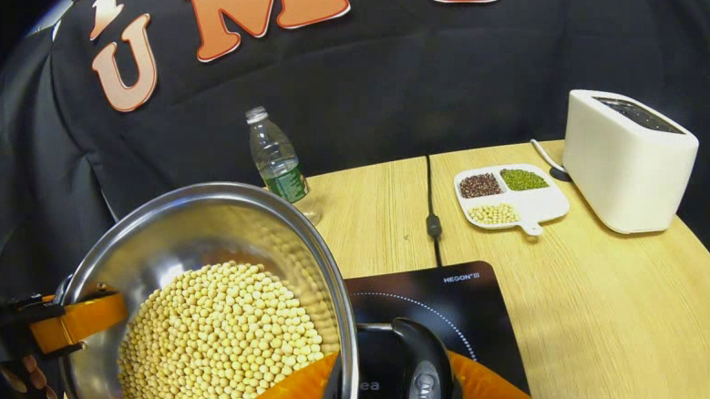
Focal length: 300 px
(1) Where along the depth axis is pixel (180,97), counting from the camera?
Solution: 0.606 m or so.
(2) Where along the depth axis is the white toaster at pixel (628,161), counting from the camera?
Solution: 0.217 m or so.
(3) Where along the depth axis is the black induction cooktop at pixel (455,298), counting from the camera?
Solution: 0.232 m or so.
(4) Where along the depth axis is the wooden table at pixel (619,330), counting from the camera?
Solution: 0.166 m or so.
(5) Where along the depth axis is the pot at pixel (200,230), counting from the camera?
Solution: 0.224 m or so.
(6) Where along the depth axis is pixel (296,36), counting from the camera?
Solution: 0.502 m or so.
